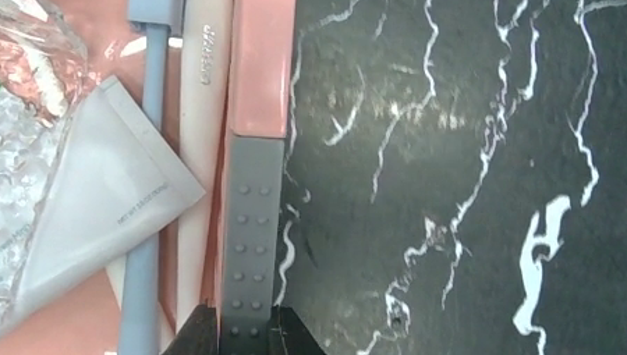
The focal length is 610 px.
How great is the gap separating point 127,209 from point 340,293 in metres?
0.083

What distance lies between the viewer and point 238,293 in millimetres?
126

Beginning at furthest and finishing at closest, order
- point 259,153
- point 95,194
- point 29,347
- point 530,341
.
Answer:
point 530,341 → point 29,347 → point 95,194 → point 259,153

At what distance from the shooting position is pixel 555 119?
0.220 m

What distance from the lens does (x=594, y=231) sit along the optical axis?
0.226 metres

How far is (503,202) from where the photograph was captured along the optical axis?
0.221 meters

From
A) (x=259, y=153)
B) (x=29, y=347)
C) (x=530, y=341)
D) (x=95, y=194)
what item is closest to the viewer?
(x=259, y=153)

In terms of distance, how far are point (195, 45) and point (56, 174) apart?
2.31 inches

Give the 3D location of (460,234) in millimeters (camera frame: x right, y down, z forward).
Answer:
(52, 21, 221)

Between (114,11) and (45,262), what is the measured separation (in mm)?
84

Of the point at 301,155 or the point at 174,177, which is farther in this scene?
the point at 301,155

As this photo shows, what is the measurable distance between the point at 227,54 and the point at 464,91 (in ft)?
0.270

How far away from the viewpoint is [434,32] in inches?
8.33

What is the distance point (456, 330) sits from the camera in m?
0.226

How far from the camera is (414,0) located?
210 millimetres

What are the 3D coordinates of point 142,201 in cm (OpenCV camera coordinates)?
(-5.4, 0.7, 18.5)

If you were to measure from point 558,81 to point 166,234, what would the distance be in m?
0.142

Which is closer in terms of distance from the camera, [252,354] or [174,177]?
[252,354]

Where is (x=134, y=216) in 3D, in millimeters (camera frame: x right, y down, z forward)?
(-56, 12, 185)

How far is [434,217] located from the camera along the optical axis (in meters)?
0.220

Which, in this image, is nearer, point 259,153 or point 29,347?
point 259,153

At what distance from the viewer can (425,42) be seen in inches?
8.34

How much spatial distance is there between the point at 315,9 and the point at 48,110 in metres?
0.092
